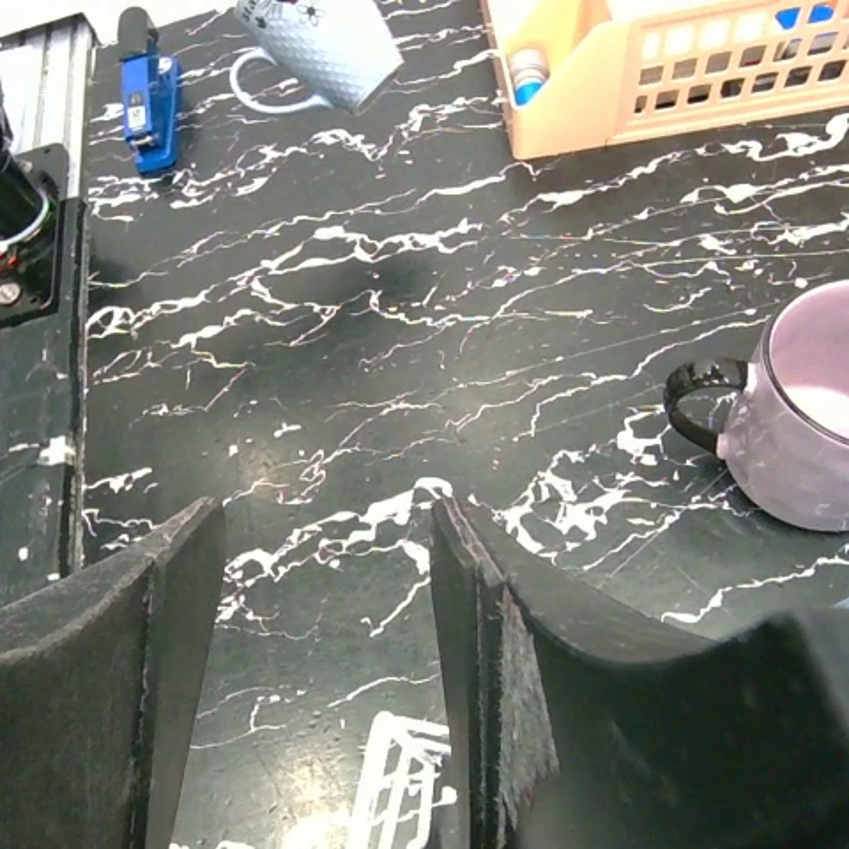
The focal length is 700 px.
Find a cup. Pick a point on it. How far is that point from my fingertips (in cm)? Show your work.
Where the fingertips would meet: at (327, 509), depth ≈ 14.9 cm
Cup: at (821, 441), depth ≈ 27.1 cm
Forward = object depth − fingertip depth = 27.1 − 14.9 = 12.2 cm
Right of the fingertips ≈ 18.7 cm
Down from the fingertips ≈ -1.3 cm
Total distance = √(forward² + right² + down²) = √(12.2² + 18.7² + (-1.3)²) = 22.4 cm
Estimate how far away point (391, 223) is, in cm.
48.7
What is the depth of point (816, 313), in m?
0.305
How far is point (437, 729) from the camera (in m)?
0.318
